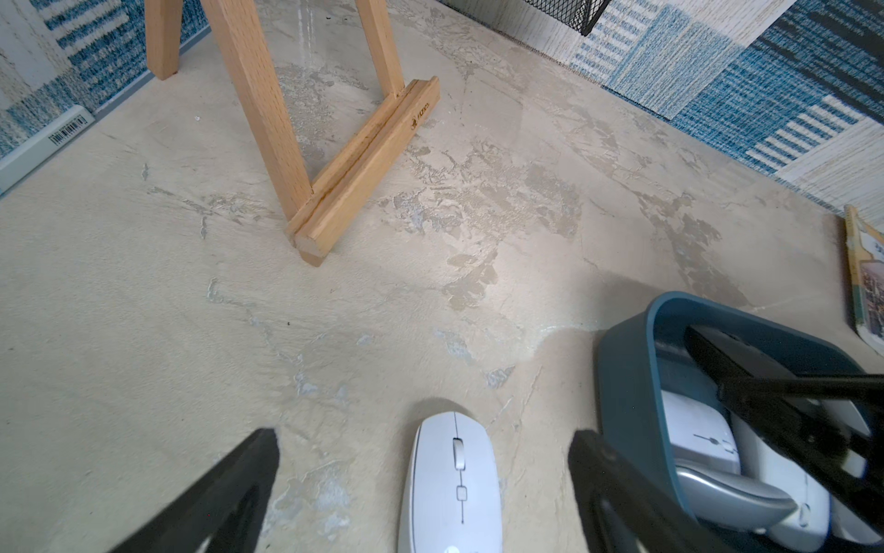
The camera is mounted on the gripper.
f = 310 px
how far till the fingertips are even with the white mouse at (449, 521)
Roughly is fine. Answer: 1 inch in the pointing direction.
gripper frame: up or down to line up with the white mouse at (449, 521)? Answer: Go down.
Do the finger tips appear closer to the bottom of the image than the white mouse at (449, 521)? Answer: No.
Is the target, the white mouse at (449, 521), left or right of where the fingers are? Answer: Right for the white mouse at (449, 521).
